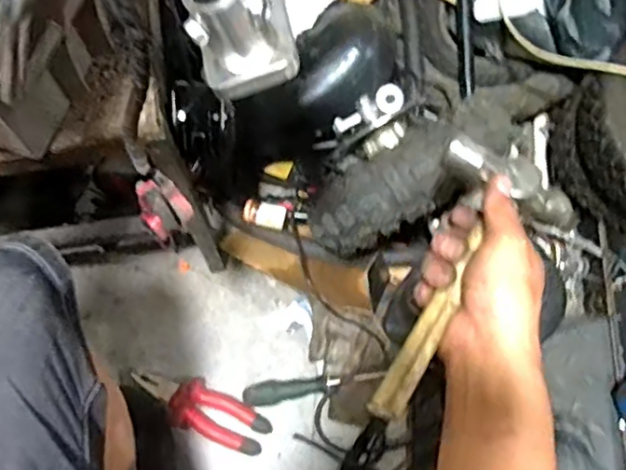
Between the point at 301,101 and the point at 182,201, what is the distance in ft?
1.255

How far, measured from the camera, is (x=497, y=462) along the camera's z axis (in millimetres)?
377

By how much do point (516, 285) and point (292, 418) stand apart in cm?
51.2

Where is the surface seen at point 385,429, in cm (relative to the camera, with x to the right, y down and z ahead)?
(9.7, 26.2, 84.3)

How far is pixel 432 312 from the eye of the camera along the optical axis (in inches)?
17.28

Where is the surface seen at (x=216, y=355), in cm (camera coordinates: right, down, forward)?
(-13.5, 16.9, 87.6)

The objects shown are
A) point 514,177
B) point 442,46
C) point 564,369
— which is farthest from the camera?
point 442,46

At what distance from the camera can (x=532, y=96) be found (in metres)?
0.961

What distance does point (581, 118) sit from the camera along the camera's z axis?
31.85 inches

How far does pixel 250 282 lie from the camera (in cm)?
91.7

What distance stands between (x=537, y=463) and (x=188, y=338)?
0.595 meters

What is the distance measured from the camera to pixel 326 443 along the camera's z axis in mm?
835

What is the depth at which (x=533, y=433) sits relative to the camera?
0.380 metres

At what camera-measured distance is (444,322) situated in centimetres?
43.7

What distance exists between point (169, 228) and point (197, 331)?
36.9 cm

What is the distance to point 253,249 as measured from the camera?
88.7cm

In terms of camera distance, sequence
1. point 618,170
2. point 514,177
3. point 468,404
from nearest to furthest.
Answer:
point 468,404, point 514,177, point 618,170

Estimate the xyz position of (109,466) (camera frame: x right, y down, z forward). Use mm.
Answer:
(-173, 197, 533)

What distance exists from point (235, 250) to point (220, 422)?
0.236 metres

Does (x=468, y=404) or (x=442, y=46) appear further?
(x=442, y=46)

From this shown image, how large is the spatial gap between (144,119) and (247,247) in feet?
1.115

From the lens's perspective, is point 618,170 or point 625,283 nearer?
point 618,170

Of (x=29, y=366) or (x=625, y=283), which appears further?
(x=625, y=283)
